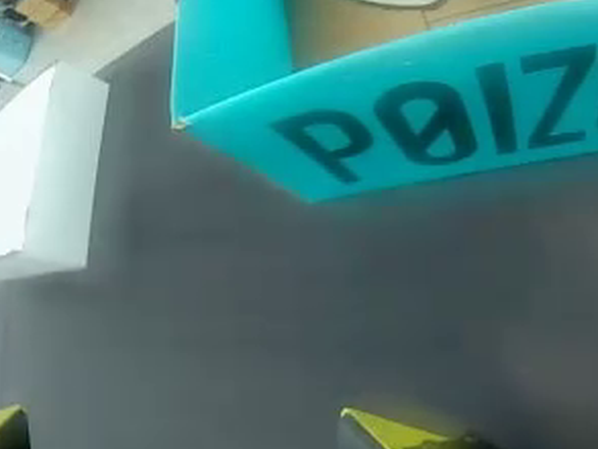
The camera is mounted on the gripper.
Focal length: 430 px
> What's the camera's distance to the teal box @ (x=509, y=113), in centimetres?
Roughly 22.1 cm.
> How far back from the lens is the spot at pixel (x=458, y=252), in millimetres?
297 mm.
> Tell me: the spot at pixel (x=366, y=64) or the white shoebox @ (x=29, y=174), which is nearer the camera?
It's the spot at pixel (x=366, y=64).
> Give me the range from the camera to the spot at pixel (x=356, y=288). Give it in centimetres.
It's about 33.0 cm away.
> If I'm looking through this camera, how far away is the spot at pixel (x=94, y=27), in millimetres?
About 2328 mm.
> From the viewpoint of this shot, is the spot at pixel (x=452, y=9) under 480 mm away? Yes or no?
Yes
